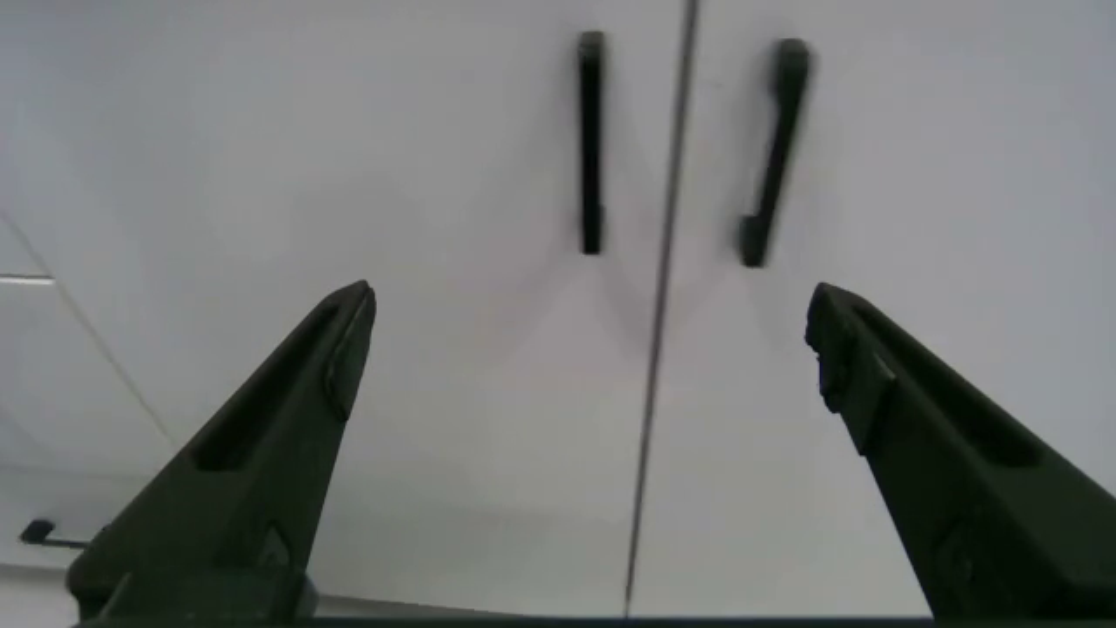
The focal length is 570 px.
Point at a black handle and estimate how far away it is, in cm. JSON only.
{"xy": [792, 53], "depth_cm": 21.8}
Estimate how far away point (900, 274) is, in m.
0.285
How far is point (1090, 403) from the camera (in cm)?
31.8
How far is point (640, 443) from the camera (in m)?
0.393
